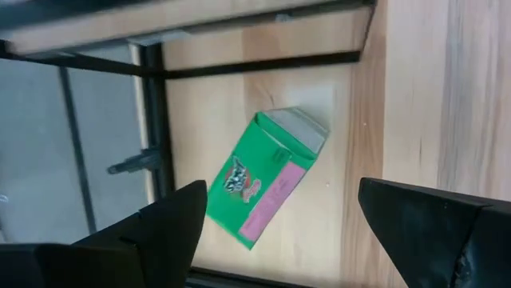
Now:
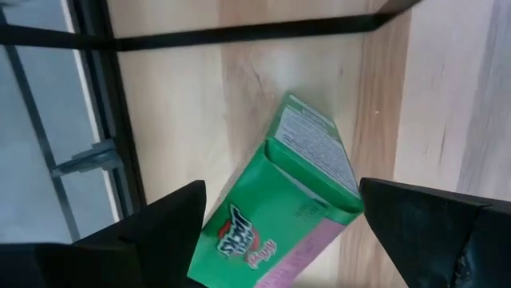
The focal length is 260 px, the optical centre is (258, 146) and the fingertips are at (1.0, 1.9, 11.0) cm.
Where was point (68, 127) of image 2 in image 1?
[122, 136]
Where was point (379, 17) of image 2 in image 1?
[362, 52]
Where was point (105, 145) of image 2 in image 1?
[151, 150]
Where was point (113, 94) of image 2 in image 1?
[161, 110]
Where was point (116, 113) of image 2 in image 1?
[160, 125]
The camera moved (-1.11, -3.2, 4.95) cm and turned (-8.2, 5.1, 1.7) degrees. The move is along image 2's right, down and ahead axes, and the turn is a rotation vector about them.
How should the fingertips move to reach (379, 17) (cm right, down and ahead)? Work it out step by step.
In image 1: (362, 52)
Lens distortion: small
Corrected for the turn = (362, 52) rotated by (8.2, -5.1, -1.7) degrees = (338, 8)
Shift in x = 338 − 379 = -41 px
Pixels from centre = 338 − 258 = 80 px
Depth = (focal length × move right − pixels from centre × move ahead) / shift = (260 × (-1.11) − 80 × 4.95) / (-41) = (-288.6 − 396) / (-41) = -684.6 / (-41) = 16.7 cm
Right of the camera ≈ 7.9 cm
Down from the camera ≈ -8.4 cm
From the fingertips = (right, down, depth) − fingertips = (7.9, -8.4, 16.7) − (1.0, 1.9, 11.0) = (6.9, -10.3, 5.7) cm
Between the fingers? no
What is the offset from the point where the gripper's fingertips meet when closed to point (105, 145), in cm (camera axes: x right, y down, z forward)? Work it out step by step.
In image 1: (151, 150)
Lens distortion: small
Corrected for the turn = (151, 150) rotated by (8.2, -5.1, -1.7) degrees = (121, 116)
Shift in y = 116 − 145 = -29 px
Pixels from centre = 116 − 146 = -30 px
Depth = (focal length × move down − pixels from centre × move ahead) / shift = (260 × (-3.2) − (-30) × 4.95) / (-29) = (-832 − (-148.5)) / (-29) = -683.5 / (-29) = 23.6 cm
Right of the camera = (x − centre x) × depth / focal length = (105 − 258) × 23.6 / 260 = -13.9 cm
Down from the camera = (y − centre y) × depth / focal length = (145 − 146) × 23.6 / 260 = -0.1 cm
From the fingertips = (right, down, depth) − fingertips = (-13.9, -0.1, 23.6) − (1.0, 1.9, 11.0) = (-14.9, -2.0, 12.6) cm
Between the fingers? no
